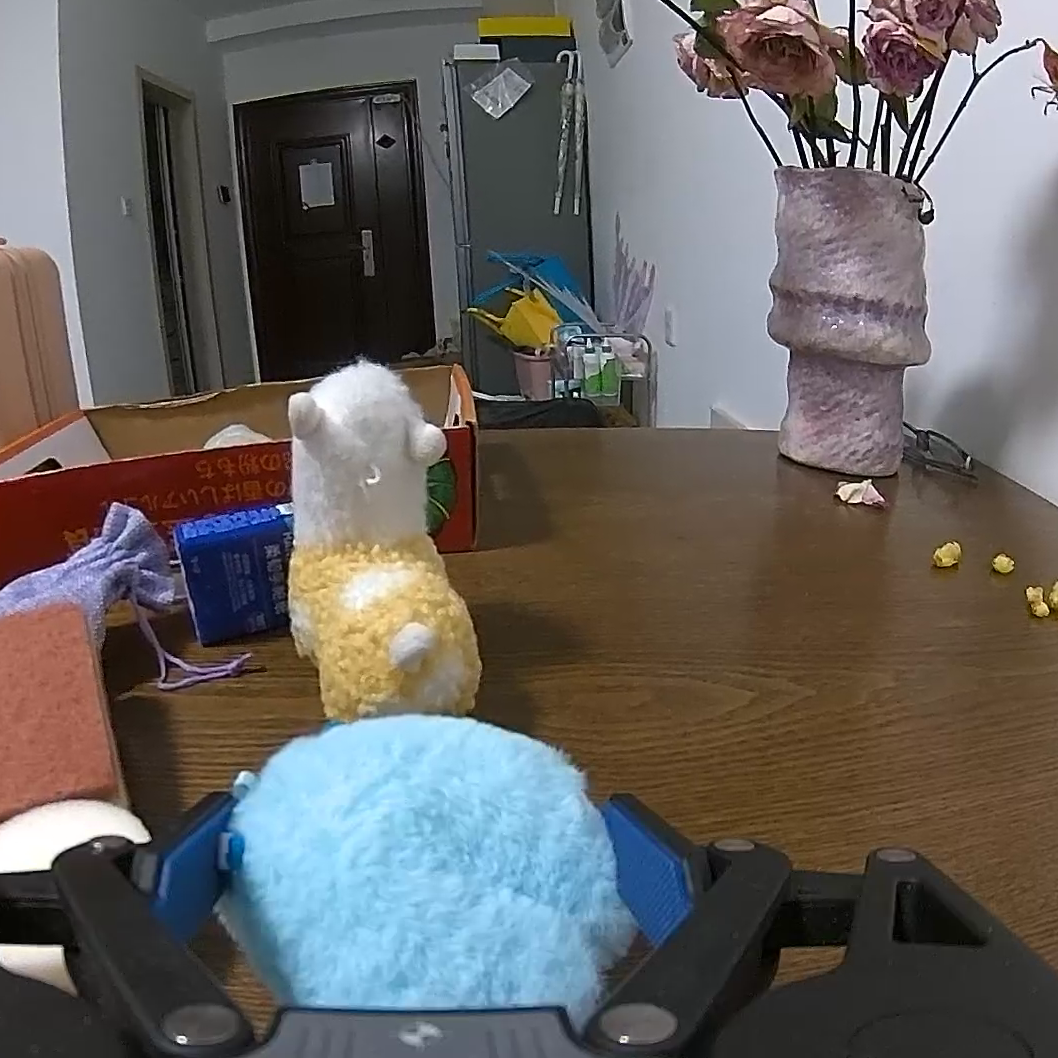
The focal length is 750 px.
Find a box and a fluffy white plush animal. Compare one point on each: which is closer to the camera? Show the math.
Box: pixel (234, 556), depth ≈ 31.0 cm
Fluffy white plush animal: pixel (379, 615), depth ≈ 22.9 cm
Comparison: 22.9 < 31.0
Closer: fluffy white plush animal
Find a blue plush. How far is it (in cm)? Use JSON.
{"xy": [423, 863], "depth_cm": 11.2}
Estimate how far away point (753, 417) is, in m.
1.24
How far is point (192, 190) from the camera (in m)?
3.45
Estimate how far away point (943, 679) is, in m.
0.26
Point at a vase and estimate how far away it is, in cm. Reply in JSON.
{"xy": [851, 240], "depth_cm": 41.2}
